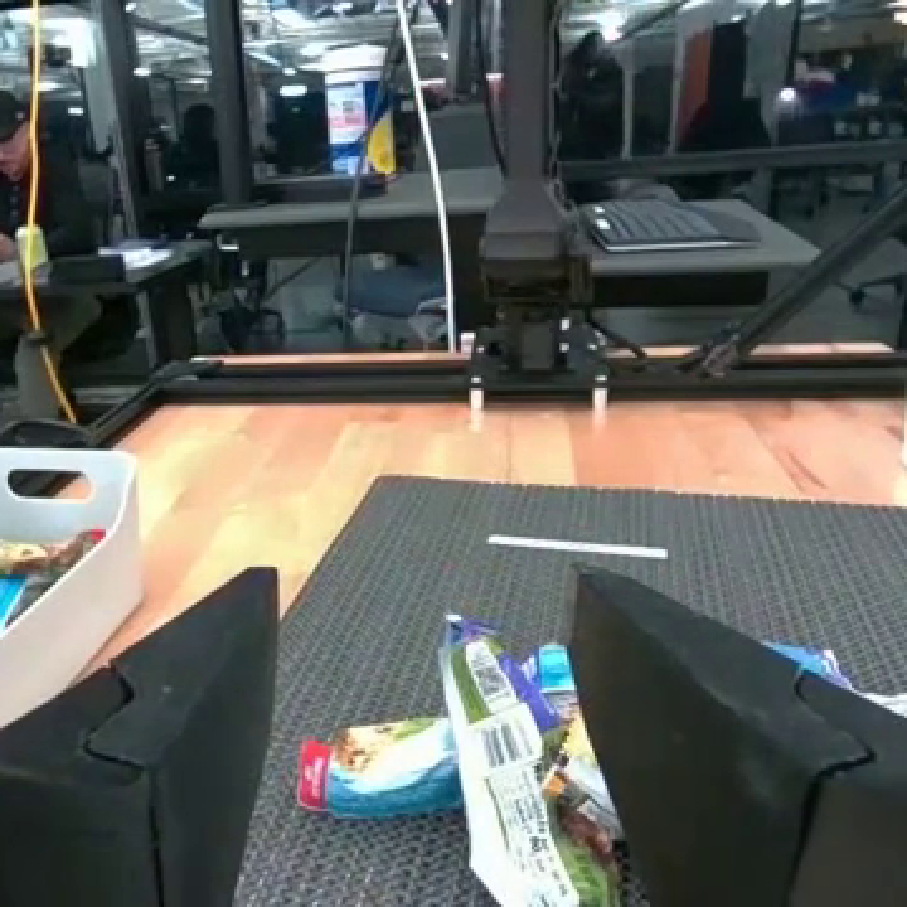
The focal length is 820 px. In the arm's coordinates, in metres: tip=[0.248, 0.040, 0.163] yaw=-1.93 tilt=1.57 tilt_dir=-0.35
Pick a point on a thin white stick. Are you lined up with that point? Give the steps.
Thin white stick: pixel (643, 553)
Going straight down, the gripper lands: below the picture
Error right in the picture ≈ 0.161 m
Error up in the picture ≈ 0.337 m
Picture right, in the arm's axes = (cos(yaw), sin(yaw)) = (cos(-1.93), sin(-1.93)) = (-0.352, -0.936)
Picture up, in the arm's axes = (-sin(yaw), cos(yaw)) = (0.936, -0.352)
Move = error right × picture right + error up × picture up = 0.161 × (-0.352, -0.936) + 0.337 × (0.936, -0.352) = (0.259, -0.269) m
Goal = tip + move = (0.248, 0.040) + (0.259, -0.269) = (0.507, -0.229) m
Length of the move = √(0.259² + (-0.269)²) = 0.373 m
Lined up (within 0.02 m)? 0.373 ≥ 0.02, so no
